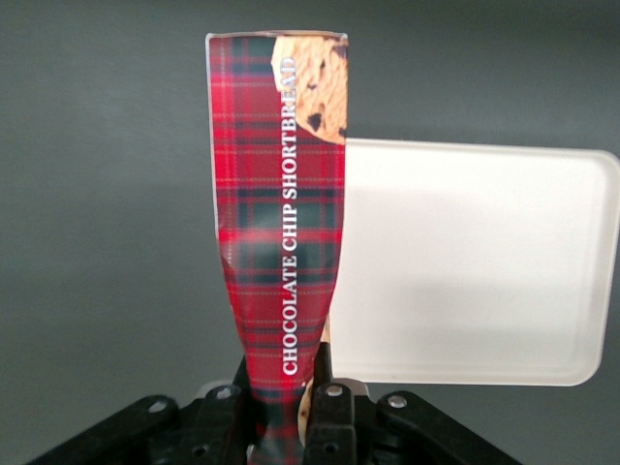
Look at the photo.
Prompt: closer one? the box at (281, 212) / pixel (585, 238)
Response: the box at (281, 212)

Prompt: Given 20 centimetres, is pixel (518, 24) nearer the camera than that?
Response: nope

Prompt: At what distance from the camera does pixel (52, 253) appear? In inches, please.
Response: 16.1 inches

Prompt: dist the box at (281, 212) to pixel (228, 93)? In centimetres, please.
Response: 3.6 centimetres

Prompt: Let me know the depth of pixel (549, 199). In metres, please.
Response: 0.412 metres

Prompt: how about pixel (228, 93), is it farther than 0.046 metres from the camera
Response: yep

